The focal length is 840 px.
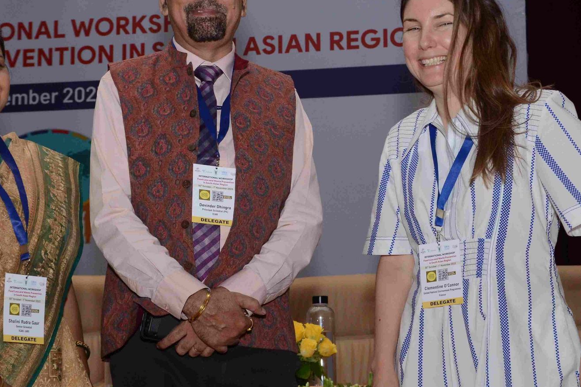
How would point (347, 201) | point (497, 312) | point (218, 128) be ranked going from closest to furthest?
point (497, 312), point (218, 128), point (347, 201)

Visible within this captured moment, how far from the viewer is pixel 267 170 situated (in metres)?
2.15

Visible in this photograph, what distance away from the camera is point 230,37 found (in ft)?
7.36

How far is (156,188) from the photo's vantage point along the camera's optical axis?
2.07 meters

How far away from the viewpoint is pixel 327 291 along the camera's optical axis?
5.30 metres

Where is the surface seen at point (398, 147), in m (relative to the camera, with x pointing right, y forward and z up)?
(0.27, 2.12, 0.12)

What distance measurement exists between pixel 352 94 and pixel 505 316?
381 cm

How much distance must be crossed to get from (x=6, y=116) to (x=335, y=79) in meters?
2.29

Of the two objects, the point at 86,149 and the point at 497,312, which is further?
the point at 86,149

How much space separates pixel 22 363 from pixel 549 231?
4.28 ft

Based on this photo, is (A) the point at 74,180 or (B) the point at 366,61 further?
(B) the point at 366,61

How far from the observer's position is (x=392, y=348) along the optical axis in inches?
79.7

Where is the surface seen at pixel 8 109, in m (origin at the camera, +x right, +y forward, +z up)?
(-1.96, 5.75, 0.58)

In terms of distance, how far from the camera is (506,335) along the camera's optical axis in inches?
71.8

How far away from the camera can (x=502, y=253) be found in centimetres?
186

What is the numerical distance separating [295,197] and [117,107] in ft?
1.70

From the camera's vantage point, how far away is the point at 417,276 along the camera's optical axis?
1979 mm

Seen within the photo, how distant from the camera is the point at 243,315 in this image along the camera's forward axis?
76.2 inches

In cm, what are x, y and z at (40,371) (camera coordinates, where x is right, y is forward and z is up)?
(-63, 209, -45)

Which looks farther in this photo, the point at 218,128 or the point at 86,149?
the point at 86,149

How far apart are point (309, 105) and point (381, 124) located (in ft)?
1.61

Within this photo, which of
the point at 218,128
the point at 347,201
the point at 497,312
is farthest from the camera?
the point at 347,201

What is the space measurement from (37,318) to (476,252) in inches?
42.9
